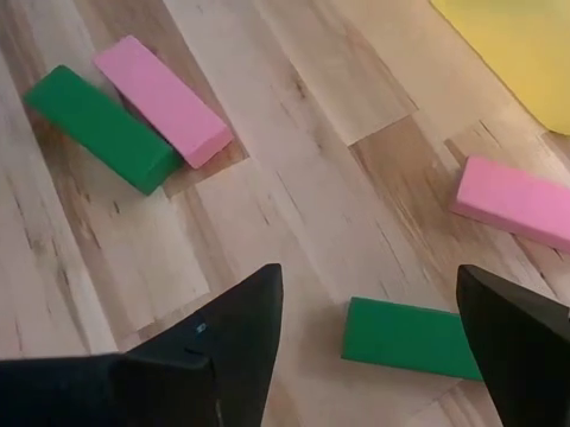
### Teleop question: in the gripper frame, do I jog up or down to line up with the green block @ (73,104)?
It's up.

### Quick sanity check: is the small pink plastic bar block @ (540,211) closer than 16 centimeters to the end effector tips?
yes

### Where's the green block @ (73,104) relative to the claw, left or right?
Left, as far as I can tell.

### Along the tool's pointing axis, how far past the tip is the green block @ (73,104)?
0.089 meters or so.

